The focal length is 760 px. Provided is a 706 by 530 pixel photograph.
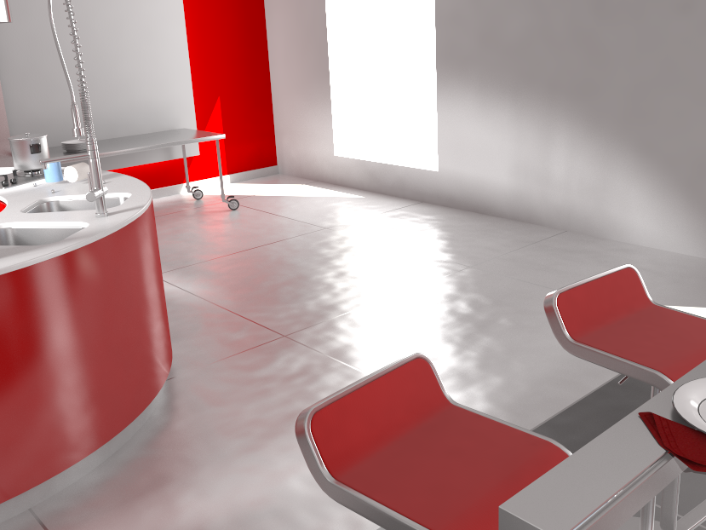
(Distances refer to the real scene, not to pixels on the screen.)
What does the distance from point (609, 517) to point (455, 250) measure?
4405mm

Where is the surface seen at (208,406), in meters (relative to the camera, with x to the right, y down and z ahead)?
(-0.63, 0.61, 3.34)

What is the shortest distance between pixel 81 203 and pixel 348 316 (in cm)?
154

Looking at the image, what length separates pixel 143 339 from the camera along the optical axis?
3.12 metres

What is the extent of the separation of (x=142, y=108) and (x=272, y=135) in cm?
168

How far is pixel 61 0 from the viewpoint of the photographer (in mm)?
6170

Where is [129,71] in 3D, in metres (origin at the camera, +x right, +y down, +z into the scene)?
(-1.97, -1.71, 6.66)

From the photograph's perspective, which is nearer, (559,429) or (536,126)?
(559,429)

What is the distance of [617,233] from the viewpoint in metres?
5.30

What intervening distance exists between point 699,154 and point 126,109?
186 inches

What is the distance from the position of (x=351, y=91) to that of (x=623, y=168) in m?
3.18

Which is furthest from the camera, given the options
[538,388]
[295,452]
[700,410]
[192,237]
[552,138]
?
[192,237]

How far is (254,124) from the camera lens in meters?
7.98

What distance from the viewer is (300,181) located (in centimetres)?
781

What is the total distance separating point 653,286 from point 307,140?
14.0 feet

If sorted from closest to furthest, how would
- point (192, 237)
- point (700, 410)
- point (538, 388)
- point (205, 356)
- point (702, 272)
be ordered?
point (700, 410), point (538, 388), point (205, 356), point (702, 272), point (192, 237)

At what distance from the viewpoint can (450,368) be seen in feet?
11.6

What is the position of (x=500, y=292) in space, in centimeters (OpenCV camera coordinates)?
(87, 16, 446)

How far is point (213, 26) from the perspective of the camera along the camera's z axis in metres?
7.43

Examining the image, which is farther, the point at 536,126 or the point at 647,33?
the point at 536,126

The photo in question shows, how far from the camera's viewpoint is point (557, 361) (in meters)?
3.55

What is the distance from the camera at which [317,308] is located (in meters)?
4.37

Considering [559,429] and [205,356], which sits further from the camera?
[205,356]
